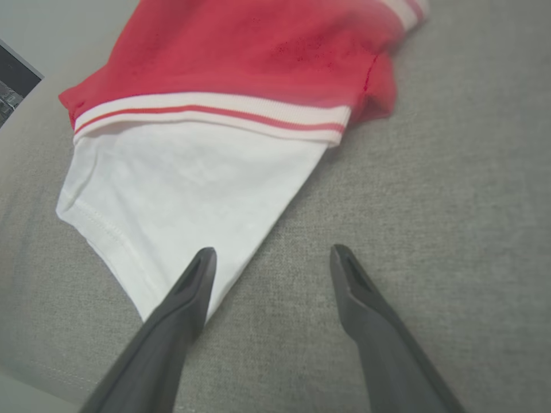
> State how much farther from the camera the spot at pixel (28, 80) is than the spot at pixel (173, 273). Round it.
Depth difference is 108 centimetres.
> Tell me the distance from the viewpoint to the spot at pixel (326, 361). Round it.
Around 9 centimetres.
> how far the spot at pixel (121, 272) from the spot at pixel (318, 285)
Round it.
11 centimetres
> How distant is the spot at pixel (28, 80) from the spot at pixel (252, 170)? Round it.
The distance is about 160 centimetres.
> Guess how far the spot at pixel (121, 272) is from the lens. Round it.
I'd estimate 14 centimetres.
